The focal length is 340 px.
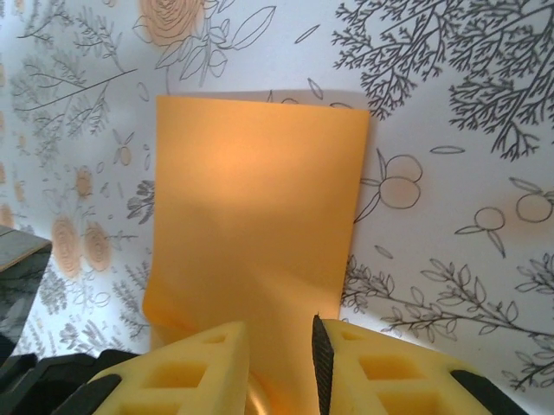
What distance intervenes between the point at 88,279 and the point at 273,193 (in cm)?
15.7

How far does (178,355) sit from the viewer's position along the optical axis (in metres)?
0.072

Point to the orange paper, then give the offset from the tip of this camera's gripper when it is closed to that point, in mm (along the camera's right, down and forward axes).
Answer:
(260, 233), offset (-8, -26, 26)

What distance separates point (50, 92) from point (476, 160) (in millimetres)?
234

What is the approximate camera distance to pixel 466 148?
0.083 meters

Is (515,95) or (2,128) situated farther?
(2,128)

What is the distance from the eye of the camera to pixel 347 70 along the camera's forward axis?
97 mm

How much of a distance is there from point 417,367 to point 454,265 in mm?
33

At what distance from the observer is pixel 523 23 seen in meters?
0.073

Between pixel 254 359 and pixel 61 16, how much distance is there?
8.24 inches

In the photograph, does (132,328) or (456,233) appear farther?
(132,328)

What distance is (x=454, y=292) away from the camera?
8.8 centimetres

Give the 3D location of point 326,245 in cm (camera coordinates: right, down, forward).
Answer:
(1.5, 1.2, 10.6)

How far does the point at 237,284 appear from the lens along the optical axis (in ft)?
0.423

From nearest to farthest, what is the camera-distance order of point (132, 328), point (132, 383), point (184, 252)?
point (132, 383) < point (184, 252) < point (132, 328)

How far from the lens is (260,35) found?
0.113 metres

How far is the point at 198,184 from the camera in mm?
134

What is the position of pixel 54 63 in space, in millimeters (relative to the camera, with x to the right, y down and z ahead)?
(-135, -86, 199)
